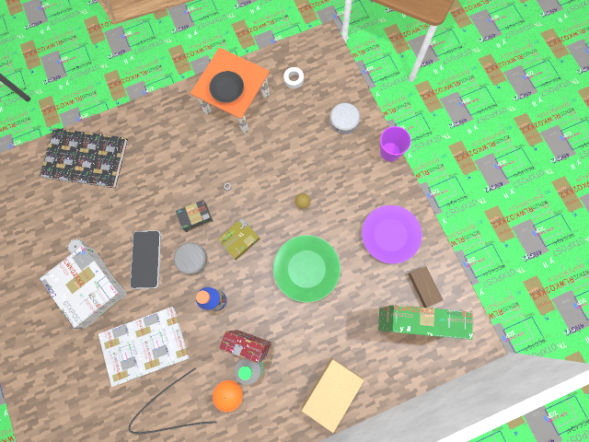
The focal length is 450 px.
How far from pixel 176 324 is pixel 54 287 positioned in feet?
1.06

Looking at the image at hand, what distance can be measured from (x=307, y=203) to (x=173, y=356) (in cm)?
53.2

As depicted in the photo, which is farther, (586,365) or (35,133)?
(35,133)

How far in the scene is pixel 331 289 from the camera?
3.820 ft

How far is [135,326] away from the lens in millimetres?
1172

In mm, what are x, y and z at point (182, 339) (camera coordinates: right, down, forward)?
(-293, 310, 1170)

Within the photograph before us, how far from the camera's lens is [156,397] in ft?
3.73

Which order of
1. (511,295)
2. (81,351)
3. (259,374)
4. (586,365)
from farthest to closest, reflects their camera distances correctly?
(511,295)
(81,351)
(259,374)
(586,365)

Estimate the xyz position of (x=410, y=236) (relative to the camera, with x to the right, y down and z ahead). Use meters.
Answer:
(0.314, 0.041, 1.204)

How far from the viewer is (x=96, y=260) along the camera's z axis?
1.18 meters

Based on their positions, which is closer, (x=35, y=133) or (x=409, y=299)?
(x=409, y=299)

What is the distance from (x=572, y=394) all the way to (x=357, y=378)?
1355 millimetres

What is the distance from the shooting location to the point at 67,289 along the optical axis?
1146 mm

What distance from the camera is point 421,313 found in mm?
969

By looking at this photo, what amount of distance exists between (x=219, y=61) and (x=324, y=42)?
0.34 meters

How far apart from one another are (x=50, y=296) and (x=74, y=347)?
0.507 feet

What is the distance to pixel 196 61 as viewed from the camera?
229.8 cm

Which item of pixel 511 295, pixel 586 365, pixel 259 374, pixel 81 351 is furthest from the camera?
pixel 511 295

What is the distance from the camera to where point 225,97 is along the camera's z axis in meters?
1.19

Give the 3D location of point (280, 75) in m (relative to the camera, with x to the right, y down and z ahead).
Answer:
(-0.043, -0.436, 1.333)

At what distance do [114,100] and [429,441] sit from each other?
2.12 m

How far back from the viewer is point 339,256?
47.50 inches
